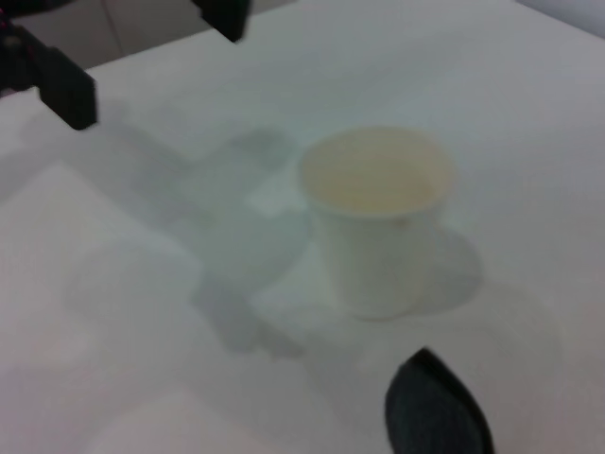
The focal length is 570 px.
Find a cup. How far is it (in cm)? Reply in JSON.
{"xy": [376, 183], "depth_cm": 29.5}
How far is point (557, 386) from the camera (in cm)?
27.5
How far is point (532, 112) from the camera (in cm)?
43.8
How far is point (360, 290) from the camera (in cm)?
29.6
